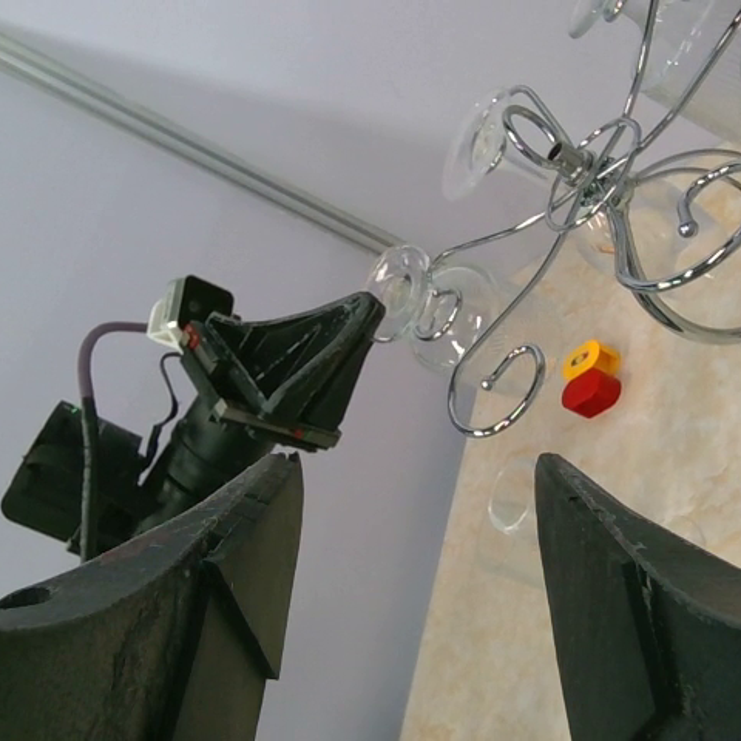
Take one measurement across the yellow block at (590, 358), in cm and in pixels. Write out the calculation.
Physical span ≈ 6.0 cm
Endpoints: (566, 361), (618, 356)
Span in the image = √((618 - 566)² + (361 - 356)²) = 52 px
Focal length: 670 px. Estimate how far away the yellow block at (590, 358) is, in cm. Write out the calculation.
Distance = focal length · physical span / span in the image = 670 · 6.0 / 52 = 77.3 cm
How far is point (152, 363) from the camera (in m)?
0.866
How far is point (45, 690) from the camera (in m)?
0.052
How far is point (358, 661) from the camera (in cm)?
90.8
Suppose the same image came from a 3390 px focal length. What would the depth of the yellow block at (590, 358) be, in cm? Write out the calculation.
Distance = focal length · physical span / span in the image = 3390 · 6.0 / 52 = 391.2 cm
